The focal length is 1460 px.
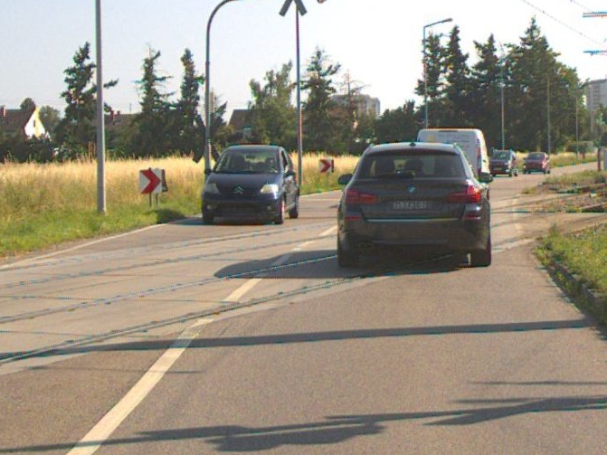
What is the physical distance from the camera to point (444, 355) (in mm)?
10163

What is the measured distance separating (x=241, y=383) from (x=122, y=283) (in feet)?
23.3

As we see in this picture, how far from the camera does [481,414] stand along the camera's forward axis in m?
8.00

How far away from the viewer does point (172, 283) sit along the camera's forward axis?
51.9 ft

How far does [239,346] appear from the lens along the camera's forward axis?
34.4ft

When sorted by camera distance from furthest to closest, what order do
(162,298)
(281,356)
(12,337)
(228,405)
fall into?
1. (162,298)
2. (12,337)
3. (281,356)
4. (228,405)

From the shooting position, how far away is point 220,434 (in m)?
7.48

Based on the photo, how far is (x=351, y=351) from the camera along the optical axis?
10.4 meters

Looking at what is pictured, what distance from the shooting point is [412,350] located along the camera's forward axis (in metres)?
10.3

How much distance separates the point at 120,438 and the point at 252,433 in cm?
66

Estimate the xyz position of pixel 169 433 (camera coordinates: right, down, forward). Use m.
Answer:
(-0.68, 1.00, 7.62)

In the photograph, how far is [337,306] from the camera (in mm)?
12990

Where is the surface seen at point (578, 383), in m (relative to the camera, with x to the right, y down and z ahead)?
(1.73, 0.94, 9.22)

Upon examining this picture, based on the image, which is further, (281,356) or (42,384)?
(281,356)

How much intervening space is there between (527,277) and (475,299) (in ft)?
7.29

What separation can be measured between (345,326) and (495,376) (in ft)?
8.23

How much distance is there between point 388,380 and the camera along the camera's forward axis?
9.22 meters

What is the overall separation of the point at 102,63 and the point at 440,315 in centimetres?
1784

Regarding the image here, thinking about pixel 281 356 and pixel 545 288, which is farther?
pixel 545 288

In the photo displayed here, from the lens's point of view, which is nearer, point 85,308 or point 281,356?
point 281,356

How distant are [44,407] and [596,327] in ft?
17.0

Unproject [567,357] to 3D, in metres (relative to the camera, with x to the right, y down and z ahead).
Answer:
(1.85, 0.87, 10.20)

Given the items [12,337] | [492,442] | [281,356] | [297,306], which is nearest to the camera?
[492,442]
